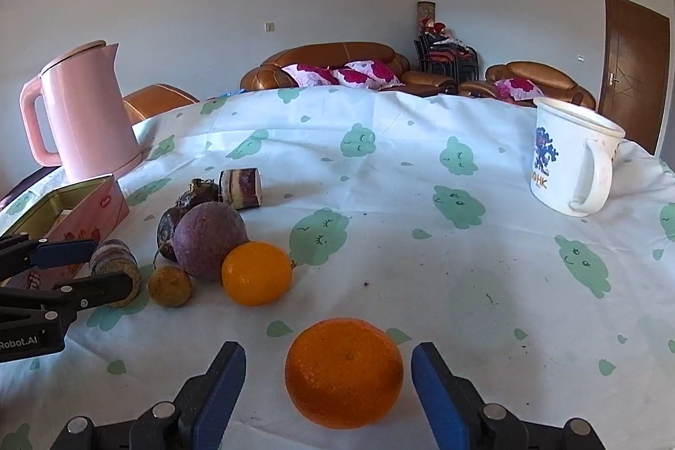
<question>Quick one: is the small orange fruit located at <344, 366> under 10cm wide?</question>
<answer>Yes.</answer>
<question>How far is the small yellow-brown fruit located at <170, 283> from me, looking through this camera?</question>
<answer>The small yellow-brown fruit located at <170, 283> sits about 0.174m away.</answer>
